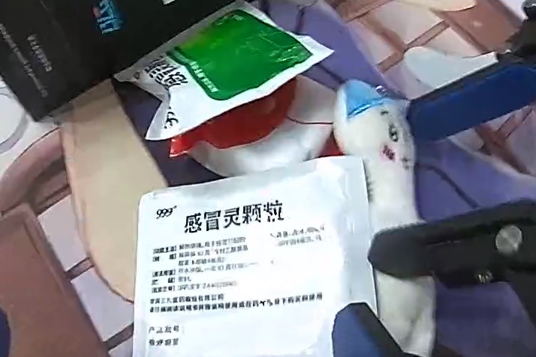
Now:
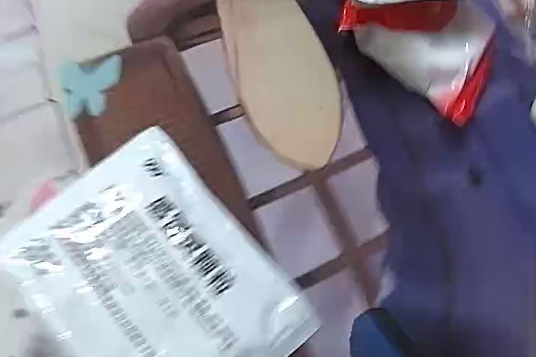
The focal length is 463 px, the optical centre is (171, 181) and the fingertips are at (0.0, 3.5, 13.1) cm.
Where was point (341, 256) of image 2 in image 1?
out of view
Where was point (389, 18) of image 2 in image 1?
[211, 136]
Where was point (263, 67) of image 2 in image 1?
[105, 214]
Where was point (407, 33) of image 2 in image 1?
[229, 147]
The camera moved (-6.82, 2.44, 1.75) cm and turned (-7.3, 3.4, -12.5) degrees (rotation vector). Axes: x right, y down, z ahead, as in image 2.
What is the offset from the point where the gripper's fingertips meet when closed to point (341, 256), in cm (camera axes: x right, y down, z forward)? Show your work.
In image 1: out of view, so can't triangulate
Estimated depth ≈ 13.9 cm
Right of the camera ≈ 5.4 cm
Down from the camera ≈ 2.4 cm
Offset = (right, down, depth) − fingertips = (5.4, 2.4, 13.9) − (0.0, 3.5, 13.1) = (5.4, -1.1, 0.8) cm
Between the fingers? no
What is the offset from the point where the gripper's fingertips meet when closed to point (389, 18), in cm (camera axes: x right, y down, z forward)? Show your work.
In image 1: (211, 136)
Lens distortion: too large to triangulate
Estimated depth ≈ 14.3 cm
Right of the camera ≈ 7.7 cm
Down from the camera ≈ -5.8 cm
Offset = (right, down, depth) − fingertips = (7.7, -5.8, 14.3) − (0.0, 3.5, 13.1) = (7.7, -9.3, 1.2) cm
Between the fingers? no
